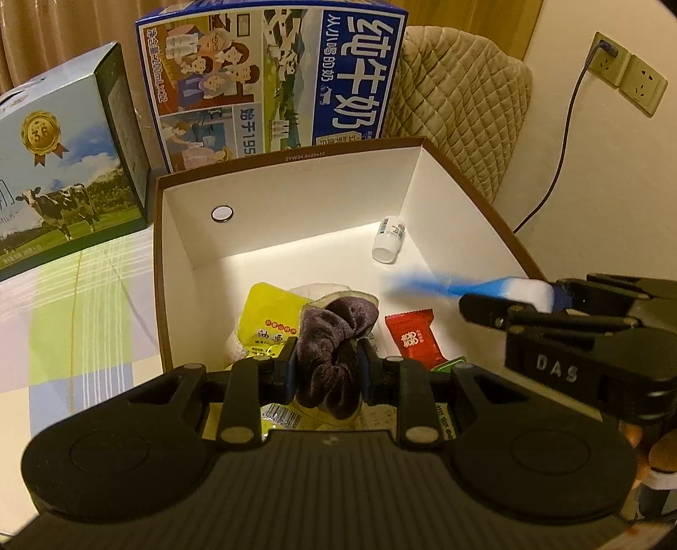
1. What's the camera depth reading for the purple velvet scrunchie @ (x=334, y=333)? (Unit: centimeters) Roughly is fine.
13 centimeters
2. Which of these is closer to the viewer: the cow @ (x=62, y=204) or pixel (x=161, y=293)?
pixel (x=161, y=293)
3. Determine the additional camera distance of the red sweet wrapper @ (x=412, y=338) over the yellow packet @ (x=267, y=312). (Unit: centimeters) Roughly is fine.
7 centimeters
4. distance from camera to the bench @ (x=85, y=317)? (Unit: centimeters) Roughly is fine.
26 centimeters
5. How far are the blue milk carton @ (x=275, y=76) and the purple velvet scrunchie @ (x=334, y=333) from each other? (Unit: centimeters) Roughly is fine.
28 centimeters
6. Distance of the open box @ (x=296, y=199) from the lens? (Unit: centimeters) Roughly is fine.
29 centimeters
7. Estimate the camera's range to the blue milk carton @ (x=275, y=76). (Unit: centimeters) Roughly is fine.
29 centimeters
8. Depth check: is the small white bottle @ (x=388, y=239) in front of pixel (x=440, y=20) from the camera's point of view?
yes
